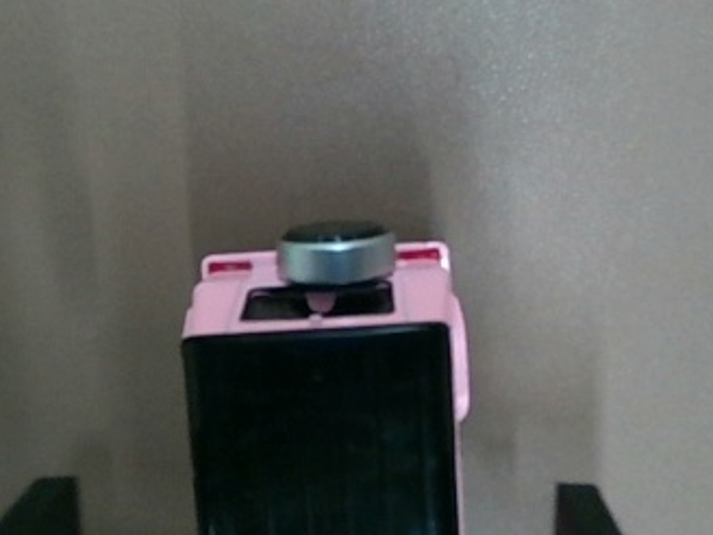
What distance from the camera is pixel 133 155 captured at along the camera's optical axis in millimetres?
177

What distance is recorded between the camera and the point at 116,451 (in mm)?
190

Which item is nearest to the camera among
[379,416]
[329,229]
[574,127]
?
[379,416]

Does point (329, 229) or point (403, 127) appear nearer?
point (329, 229)

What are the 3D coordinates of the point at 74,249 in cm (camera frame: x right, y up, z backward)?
(-6.0, 0.4, -18.1)

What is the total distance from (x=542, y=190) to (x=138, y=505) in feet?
0.370

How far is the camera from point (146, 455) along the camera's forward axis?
0.623 feet

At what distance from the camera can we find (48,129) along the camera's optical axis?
176 millimetres

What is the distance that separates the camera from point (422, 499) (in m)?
0.132

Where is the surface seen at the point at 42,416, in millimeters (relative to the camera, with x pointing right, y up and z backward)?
(-68, -32, -188)

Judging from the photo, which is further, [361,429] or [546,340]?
[546,340]

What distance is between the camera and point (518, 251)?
7.13 inches

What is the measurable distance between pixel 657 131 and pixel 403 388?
0.287ft

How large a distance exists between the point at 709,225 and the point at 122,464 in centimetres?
13.9

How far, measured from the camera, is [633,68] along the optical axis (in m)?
0.173

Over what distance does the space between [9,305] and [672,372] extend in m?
0.145

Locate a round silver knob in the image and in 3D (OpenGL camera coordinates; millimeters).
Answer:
(335, 251), at (-3, 3, -139)

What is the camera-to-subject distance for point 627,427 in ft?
0.619
